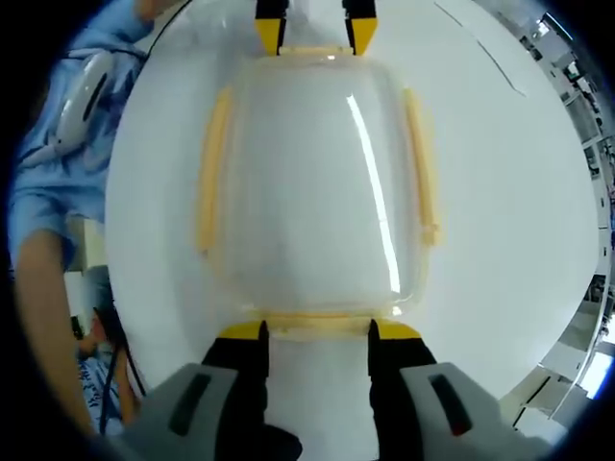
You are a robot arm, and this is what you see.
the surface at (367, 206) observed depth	12.4 centimeters
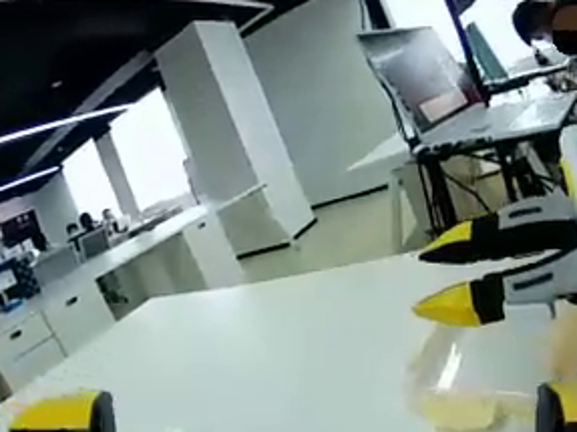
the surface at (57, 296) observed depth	231.6 centimeters
